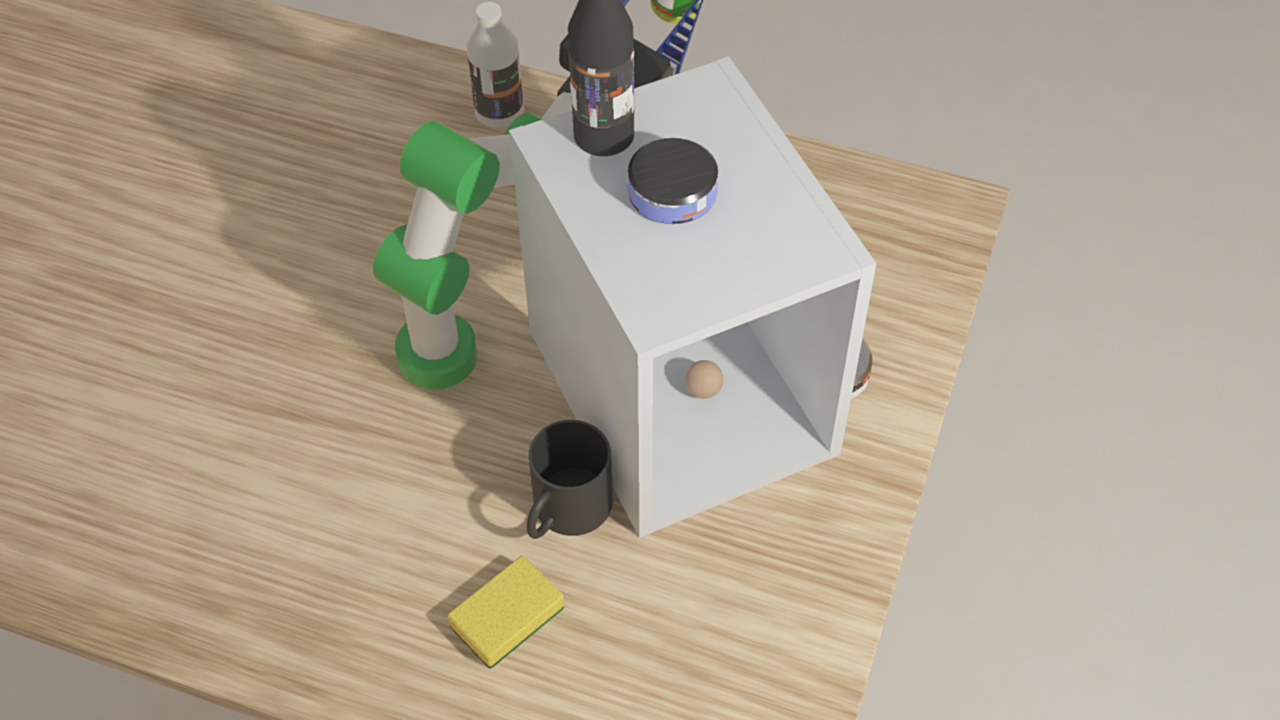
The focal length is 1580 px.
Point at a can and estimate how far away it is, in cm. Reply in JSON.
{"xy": [672, 180], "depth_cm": 146.0}
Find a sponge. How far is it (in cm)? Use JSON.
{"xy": [506, 611], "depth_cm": 157.9}
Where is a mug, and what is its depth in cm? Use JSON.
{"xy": [569, 466], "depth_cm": 170.1}
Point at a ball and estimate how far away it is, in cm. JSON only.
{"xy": [704, 379], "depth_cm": 171.1}
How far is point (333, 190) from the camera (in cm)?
194.2
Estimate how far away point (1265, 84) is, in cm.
313.5
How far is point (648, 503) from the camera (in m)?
1.609
